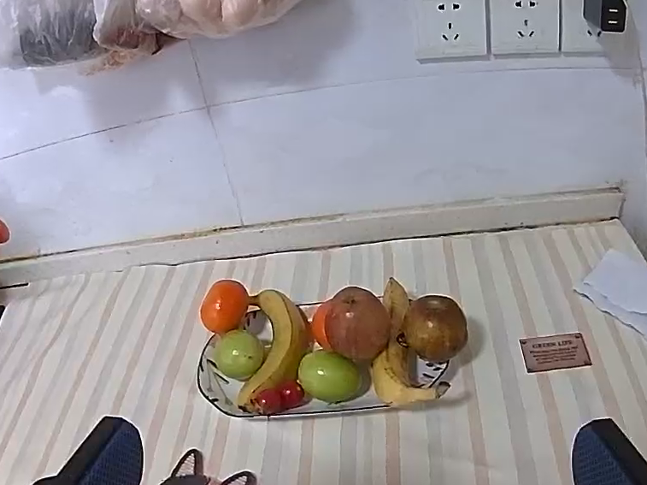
Poking the brown card at pixel x=546, y=353 so it drifts toward the brown fruit at pixel x=437, y=326: left or right side, as the camera sees it? -> right
An arrow drawn on the photo from the brown card at pixel x=546, y=353 to the brown fruit at pixel x=437, y=326 points which way horizontally, left or right? -> left
